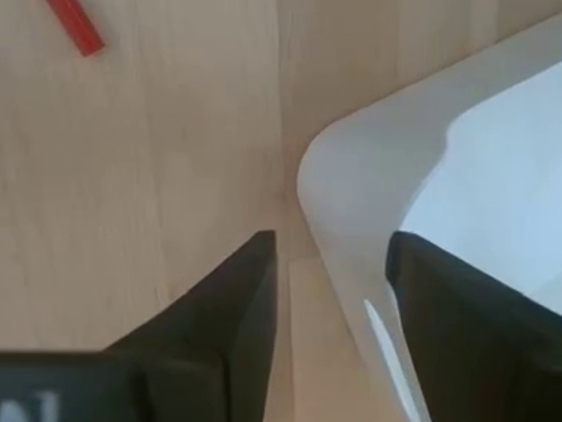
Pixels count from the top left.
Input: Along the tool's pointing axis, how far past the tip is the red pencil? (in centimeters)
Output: 4.9 cm
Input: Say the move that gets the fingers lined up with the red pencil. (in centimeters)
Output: left by 7.3 cm, up by 5.7 cm
